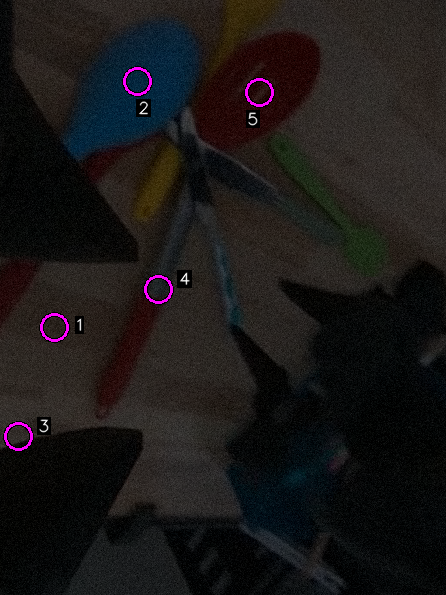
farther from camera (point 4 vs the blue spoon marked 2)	point 4
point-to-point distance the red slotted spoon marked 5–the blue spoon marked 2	87 mm
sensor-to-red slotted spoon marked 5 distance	371 mm
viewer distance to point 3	457 mm
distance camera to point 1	417 mm
